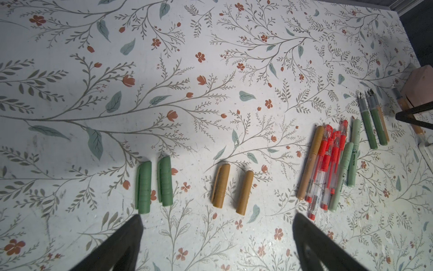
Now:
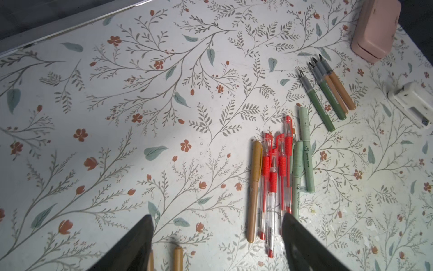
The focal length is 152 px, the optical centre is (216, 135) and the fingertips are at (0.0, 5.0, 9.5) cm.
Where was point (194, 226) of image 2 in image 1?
[260, 165]
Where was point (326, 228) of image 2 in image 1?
[355, 221]
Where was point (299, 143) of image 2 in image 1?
[351, 143]
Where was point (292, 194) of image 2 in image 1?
[338, 179]
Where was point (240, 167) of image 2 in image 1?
[303, 140]
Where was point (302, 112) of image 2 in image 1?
[356, 123]
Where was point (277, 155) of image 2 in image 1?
[332, 145]
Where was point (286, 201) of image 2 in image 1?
[331, 183]
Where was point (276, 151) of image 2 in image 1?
[332, 141]
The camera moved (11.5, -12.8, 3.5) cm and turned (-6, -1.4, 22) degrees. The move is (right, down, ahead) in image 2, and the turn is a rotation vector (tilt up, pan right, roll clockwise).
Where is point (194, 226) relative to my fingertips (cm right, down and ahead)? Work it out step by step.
Match in image 1: (260, 165)
Lens distortion: small
With the camera's turn undone = (260, 165) rotated by (6, 1.4, -22) degrees = (269, 130)
Shift in y = 130 − 226 = -96 px
Pixels from centre = 130 − 135 = -5 px
Depth = (focal length × move down − pixels from centre × move ahead) / shift = (152 × (-12.8) − (-5) × 3.5) / (-96) = (-1945.6 − (-17.5)) / (-96) = -1928.1 / (-96) = 20.1 cm
Right of the camera ≈ -2.9 cm
Down from the camera ≈ 11.2 cm
Offset = (right, down, depth) − fingertips = (-2.9, 11.2, 20.1) − (0.0, 5.0, 9.5) = (-2.9, 6.2, 10.6) cm
Between the fingers? no
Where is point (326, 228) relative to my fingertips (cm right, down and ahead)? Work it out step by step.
Match in image 1: (355, 221)
Lens distortion: small
With the camera's turn undone = (355, 221) rotated by (6, 1.4, -22) degrees = (376, 146)
Shift in y = 146 − 228 = -82 px
Pixels from centre = 146 − 135 = 11 px
Depth = (focal length × move down − pixels from centre × move ahead) / shift = (152 × (-12.8) − 11 × 3.5) / (-82) = (-1945.6 − 38.5) / (-82) = -1984.1 / (-82) = 24.2 cm
Right of the camera ≈ 17.6 cm
Down from the camera ≈ 13.8 cm
Offset = (right, down, depth) − fingertips = (17.6, 13.8, 24.2) − (0.0, 5.0, 9.5) = (17.6, 8.8, 14.7) cm
Between the fingers? no
